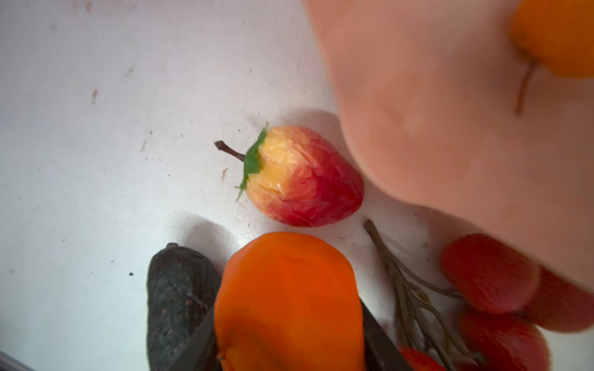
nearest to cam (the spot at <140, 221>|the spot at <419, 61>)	The spot at <419, 61>.
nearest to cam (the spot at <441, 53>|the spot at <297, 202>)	The spot at <297, 202>.
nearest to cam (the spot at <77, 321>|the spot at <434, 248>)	The spot at <434, 248>.
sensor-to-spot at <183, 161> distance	0.159 metres.
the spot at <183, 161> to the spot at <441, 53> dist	0.186 metres.
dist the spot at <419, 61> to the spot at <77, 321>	0.319 metres.
